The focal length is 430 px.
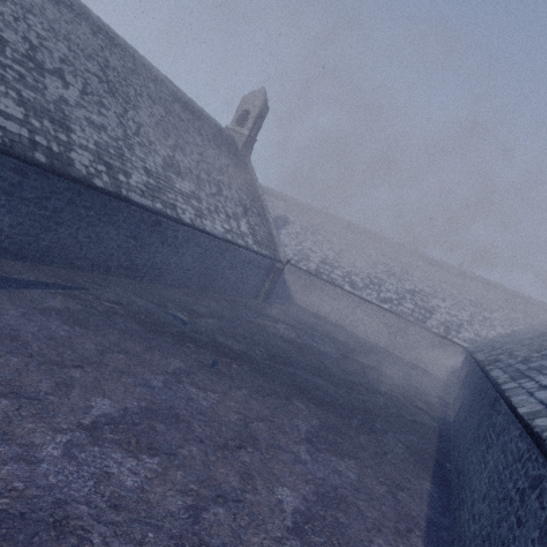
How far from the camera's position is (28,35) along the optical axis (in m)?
14.2

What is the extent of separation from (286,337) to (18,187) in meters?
11.9

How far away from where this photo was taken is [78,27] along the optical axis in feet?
56.4

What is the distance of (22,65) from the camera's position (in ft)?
43.5

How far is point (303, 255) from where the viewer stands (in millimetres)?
38410

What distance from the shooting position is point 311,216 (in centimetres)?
4331

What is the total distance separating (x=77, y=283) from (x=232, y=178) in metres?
13.9

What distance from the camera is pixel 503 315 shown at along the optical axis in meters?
33.7

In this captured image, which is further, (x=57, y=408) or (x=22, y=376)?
(x=22, y=376)

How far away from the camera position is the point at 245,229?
80.6 feet

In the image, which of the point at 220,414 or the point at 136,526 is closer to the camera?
the point at 136,526

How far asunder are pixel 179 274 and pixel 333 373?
8.20m

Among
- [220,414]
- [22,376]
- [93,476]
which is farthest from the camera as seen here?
[220,414]

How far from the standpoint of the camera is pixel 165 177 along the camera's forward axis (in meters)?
18.3

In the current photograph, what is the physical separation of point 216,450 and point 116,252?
1058 cm

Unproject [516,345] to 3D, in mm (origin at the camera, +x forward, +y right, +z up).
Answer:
(18790, 11162, -3293)

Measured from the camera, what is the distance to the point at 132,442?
6769mm

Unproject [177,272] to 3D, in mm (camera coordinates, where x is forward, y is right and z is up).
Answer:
(19776, -4181, 65)

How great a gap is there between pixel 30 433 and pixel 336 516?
468 cm

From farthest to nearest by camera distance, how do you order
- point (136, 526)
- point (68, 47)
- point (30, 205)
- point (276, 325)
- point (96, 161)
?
point (276, 325), point (68, 47), point (96, 161), point (30, 205), point (136, 526)

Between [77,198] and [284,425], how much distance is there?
9.42 m

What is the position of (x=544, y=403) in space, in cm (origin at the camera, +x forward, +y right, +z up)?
(617, 410, -196)

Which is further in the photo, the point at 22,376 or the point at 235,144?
the point at 235,144
